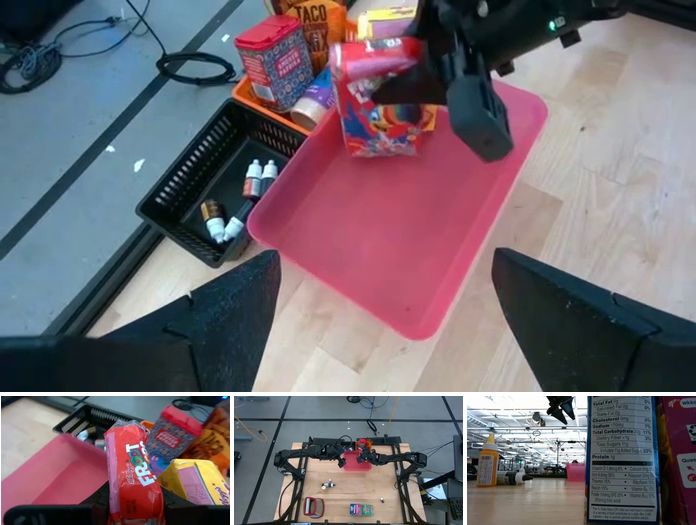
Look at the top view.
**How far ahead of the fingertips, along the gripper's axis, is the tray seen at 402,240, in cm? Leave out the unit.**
22.8

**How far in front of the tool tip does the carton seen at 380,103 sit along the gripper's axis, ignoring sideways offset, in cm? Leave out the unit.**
20.0

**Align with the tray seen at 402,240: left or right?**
right

